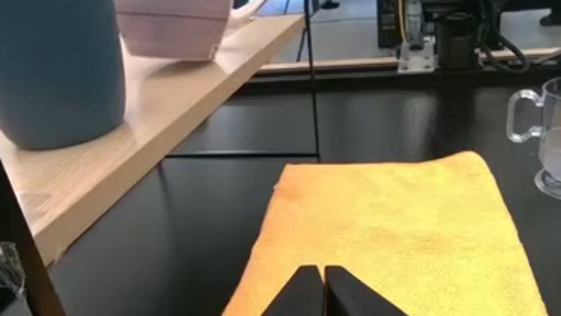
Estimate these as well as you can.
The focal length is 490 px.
<question>How far apart are the surface at (259, 37) and the surface at (345, 106) in real space, point to point in centimeters?</question>
<answer>around 27.2 cm</answer>
<question>Of the surface at (100, 35) and the surface at (471, 161), which sits deeper in the scene?</question>
<answer>the surface at (471, 161)</answer>
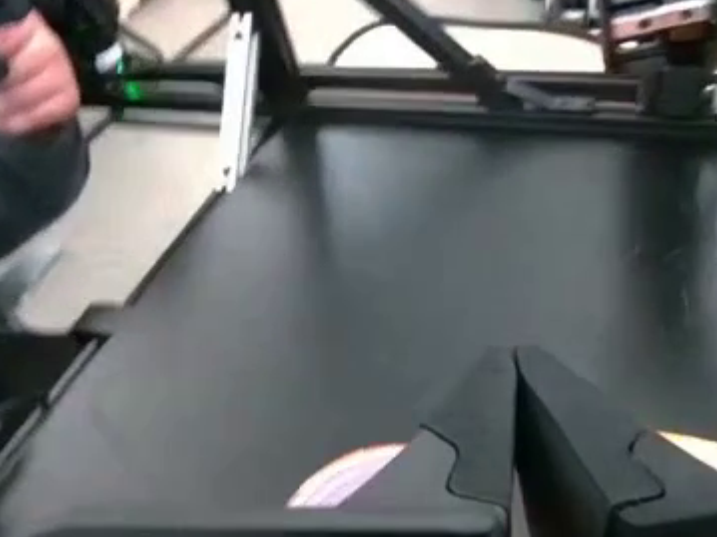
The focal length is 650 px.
<question>How far apart are the surface at (254, 176) and the surface at (344, 404) in real space, point to point in centimeters?</question>
<answer>around 26.6 cm</answer>
<question>Of the surface at (364, 474) and the surface at (708, 366), which sits deeper in the scene?</question>
<answer>the surface at (708, 366)</answer>
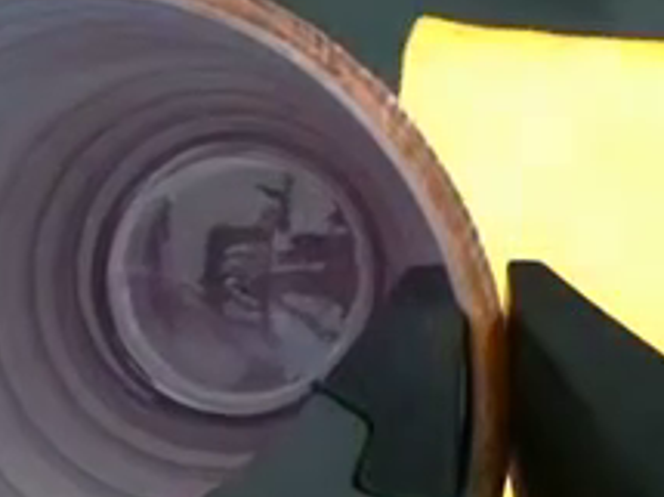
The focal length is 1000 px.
<question>How far apart are the surface at (285, 390) and the surface at (239, 405) in real space, point to point in centimeters?</question>
<answer>around 0.7 cm</answer>
<question>Of the surface at (396, 467) and the surface at (239, 405), which sits deeper in the scene?</question>
<answer>the surface at (239, 405)</answer>
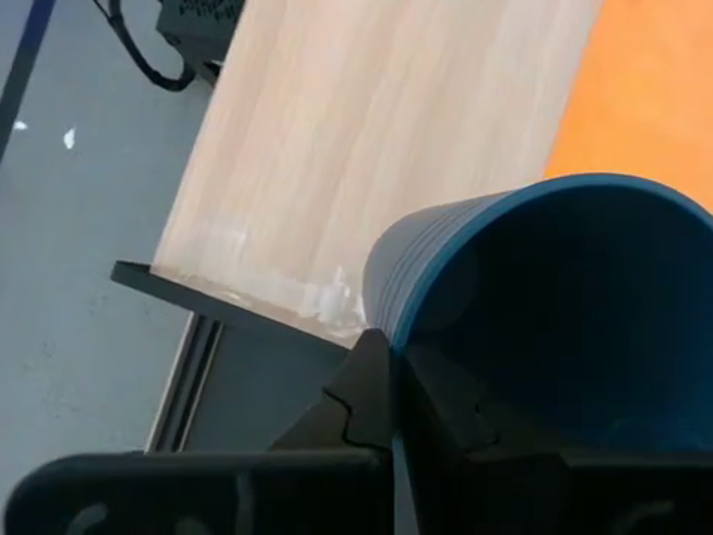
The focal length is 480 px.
<question>How far apart are the surface at (496, 95) and the surface at (294, 482) in real space, point to point in centimeters?</question>
<answer>around 27.1 cm</answer>
<question>Of the surface at (367, 416) and the surface at (712, 156), which sits deeper in the scene?</question>
<answer>the surface at (712, 156)</answer>
